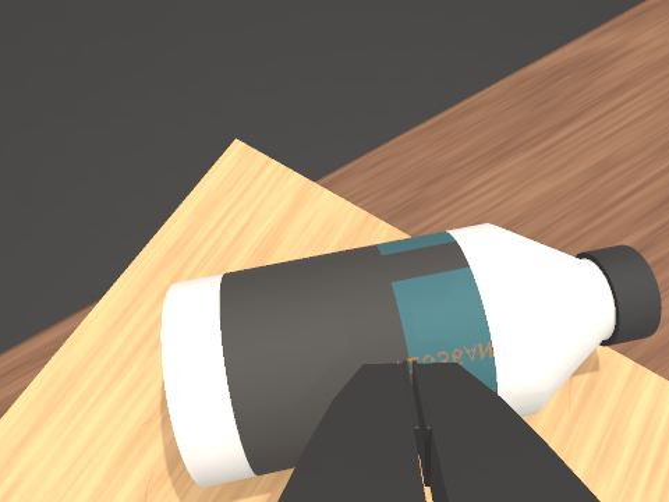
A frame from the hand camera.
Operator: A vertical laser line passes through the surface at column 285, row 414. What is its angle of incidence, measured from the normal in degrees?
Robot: 38 deg
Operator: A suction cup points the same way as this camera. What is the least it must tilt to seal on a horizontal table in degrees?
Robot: 23 deg
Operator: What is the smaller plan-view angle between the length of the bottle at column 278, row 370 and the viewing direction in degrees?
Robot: 84 deg
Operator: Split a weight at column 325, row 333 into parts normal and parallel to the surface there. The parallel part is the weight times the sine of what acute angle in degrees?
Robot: 2 deg
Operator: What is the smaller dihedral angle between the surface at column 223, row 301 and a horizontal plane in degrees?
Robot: 27 deg
